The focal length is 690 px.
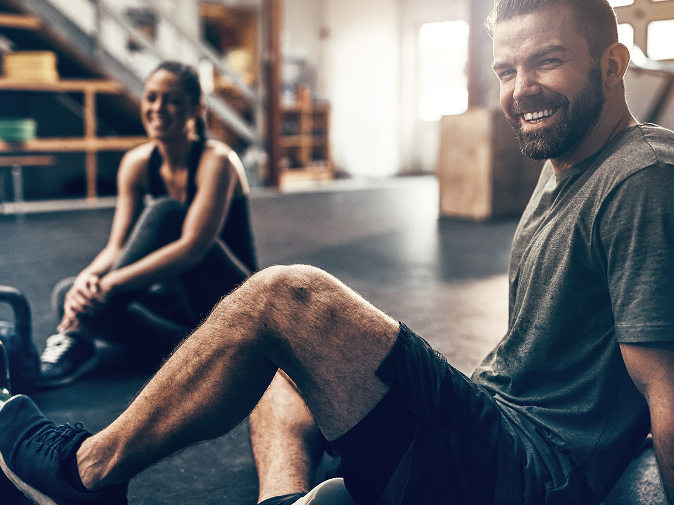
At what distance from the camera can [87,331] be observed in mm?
2418

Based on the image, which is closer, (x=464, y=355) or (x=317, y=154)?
(x=464, y=355)

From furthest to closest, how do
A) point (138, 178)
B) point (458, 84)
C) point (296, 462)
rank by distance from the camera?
point (458, 84)
point (138, 178)
point (296, 462)

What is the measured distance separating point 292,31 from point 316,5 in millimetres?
812

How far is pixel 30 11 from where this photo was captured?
24.8ft

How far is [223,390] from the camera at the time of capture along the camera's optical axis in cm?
110

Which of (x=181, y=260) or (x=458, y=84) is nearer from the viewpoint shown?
(x=181, y=260)

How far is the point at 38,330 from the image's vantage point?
294cm

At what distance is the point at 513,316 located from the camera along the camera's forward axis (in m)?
1.34

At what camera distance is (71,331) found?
2.40 m

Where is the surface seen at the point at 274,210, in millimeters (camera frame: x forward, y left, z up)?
(7590, 694, 461)

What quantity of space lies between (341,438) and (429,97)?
13.1 m

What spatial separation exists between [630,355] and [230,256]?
1618mm

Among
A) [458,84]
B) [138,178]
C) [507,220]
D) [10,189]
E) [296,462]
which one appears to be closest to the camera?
[296,462]

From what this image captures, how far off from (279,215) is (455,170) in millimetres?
1838

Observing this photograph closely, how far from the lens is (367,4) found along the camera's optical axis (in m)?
13.2

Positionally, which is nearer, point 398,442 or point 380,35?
point 398,442

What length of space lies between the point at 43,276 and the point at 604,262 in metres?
3.70

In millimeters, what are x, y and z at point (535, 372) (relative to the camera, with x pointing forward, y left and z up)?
(1204, -340, -205)

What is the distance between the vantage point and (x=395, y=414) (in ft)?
3.52

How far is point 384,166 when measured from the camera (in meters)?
13.8

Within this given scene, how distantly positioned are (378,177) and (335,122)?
137cm

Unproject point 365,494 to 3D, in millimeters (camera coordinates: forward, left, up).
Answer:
(1099, -46, -384)
